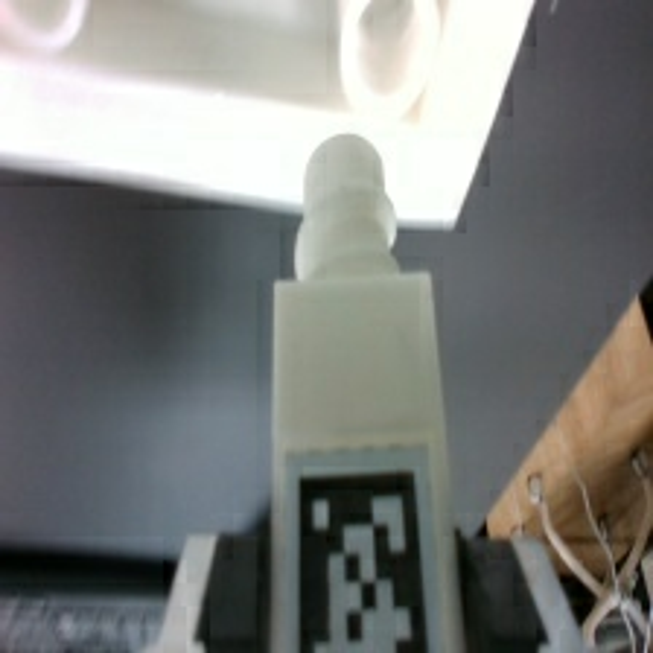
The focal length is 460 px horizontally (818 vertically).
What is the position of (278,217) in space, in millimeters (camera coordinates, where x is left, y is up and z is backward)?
(27, 30, -234)

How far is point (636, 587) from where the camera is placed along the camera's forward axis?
204.4 centimetres

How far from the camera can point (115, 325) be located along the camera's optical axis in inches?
10.49

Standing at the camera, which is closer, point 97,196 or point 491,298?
point 97,196

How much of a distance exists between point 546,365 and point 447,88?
19.3 centimetres

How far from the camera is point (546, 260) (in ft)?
0.863

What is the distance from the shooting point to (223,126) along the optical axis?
6.74 inches

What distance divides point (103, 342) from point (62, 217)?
2.39 inches

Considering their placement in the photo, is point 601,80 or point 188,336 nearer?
point 601,80

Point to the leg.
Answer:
[354, 380]

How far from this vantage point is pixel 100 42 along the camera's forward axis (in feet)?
0.536

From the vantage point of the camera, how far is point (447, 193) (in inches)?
7.58

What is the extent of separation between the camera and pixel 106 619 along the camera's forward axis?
18.11 inches

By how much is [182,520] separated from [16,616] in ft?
0.615

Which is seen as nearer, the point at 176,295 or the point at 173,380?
the point at 176,295

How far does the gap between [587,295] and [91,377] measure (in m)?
0.307

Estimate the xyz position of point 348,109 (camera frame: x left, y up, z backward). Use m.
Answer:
(-0.006, 0.045, -0.172)

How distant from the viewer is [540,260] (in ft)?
0.862
